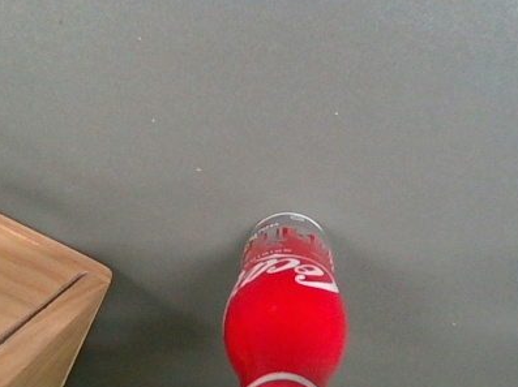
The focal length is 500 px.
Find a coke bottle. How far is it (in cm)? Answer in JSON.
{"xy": [285, 325], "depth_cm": 18.1}
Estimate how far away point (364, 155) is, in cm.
29.7
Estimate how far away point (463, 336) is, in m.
0.329
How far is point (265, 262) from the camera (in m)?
0.221
